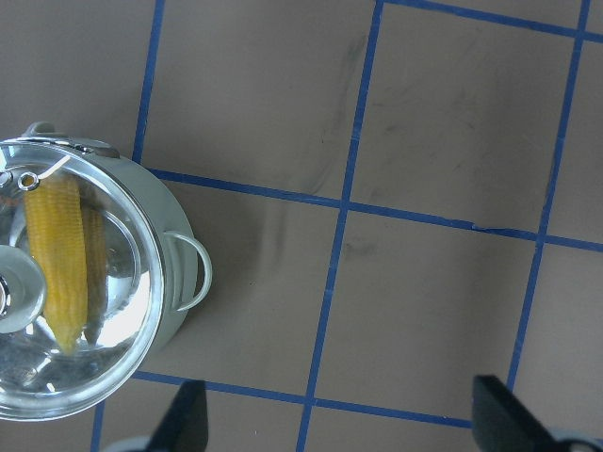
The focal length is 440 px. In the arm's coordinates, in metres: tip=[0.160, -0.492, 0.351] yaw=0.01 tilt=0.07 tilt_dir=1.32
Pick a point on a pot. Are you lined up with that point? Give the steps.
Pot: at (99, 249)
Going straight down, the gripper lands at: (309, 269)
Error right in the picture ~ -0.214 m
Error up in the picture ~ 0.032 m
Picture right, in the arm's axes = (cos(yaw), sin(yaw)) = (cos(0.01), sin(0.01)) = (1.000, 0.010)
Picture up, in the arm's axes = (-sin(yaw), cos(yaw)) = (-0.010, 1.000)
Move = error right * picture right + error up * picture up = -0.214 * (1.000, 0.010) + 0.032 * (-0.010, 1.000) = (-0.214, 0.030) m
New position = tip + move = (0.160, -0.492) + (-0.214, 0.030) = (-0.054, -0.462) m
Distance to move = sqrt((-0.214)**2 + 0.030**2) = 0.216 m
Lined up (within 0.02 m)? 0.216 >= 0.02, so no
